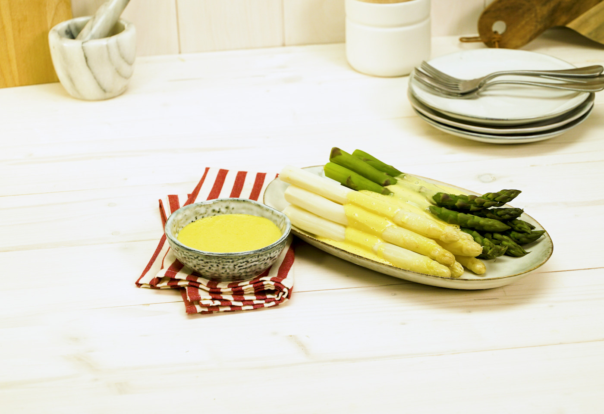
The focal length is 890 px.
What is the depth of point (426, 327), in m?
0.88
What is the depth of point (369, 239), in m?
0.92
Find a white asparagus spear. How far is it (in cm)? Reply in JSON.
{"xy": [366, 202], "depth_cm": 93.2}
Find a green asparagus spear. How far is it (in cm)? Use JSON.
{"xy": [475, 199], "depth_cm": 92.7}
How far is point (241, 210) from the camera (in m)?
0.96
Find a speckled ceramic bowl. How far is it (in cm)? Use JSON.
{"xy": [226, 260], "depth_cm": 87.6}
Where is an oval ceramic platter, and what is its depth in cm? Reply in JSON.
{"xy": [466, 281], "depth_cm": 88.1}
